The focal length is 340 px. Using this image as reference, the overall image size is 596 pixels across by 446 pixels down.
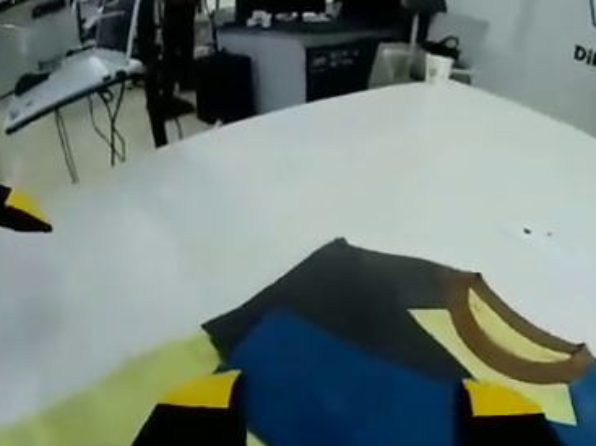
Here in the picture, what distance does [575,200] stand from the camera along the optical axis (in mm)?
377

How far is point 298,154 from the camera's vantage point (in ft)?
1.56

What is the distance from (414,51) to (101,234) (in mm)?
2208

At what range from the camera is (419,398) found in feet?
0.62

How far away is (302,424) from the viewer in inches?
7.22

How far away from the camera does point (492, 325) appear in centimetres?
23.2

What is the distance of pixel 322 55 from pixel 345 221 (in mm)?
1913

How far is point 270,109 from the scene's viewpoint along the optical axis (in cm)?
234.4

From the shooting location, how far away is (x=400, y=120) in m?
0.59

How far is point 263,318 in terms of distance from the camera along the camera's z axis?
0.24 m

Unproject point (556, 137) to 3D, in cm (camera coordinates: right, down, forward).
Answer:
(55.3, -19.2, 57.5)

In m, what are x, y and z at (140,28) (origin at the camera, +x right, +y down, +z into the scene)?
(-0.282, -0.328, 0.477)

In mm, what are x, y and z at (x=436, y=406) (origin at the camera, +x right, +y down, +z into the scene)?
(85, 118, 184)

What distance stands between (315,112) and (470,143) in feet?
0.93

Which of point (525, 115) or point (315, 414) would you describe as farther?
point (525, 115)

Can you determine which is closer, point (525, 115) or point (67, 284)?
point (67, 284)

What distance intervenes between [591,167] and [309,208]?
54.8 cm

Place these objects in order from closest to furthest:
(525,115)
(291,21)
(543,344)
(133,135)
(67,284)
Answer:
(543,344) → (67,284) → (525,115) → (291,21) → (133,135)

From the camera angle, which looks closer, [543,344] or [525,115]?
[543,344]

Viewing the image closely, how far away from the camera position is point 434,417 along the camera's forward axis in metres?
0.18

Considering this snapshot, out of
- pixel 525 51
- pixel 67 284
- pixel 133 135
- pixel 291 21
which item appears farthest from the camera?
pixel 133 135

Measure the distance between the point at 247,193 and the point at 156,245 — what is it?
0.12 meters

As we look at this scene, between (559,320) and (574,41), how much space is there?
94.40 inches
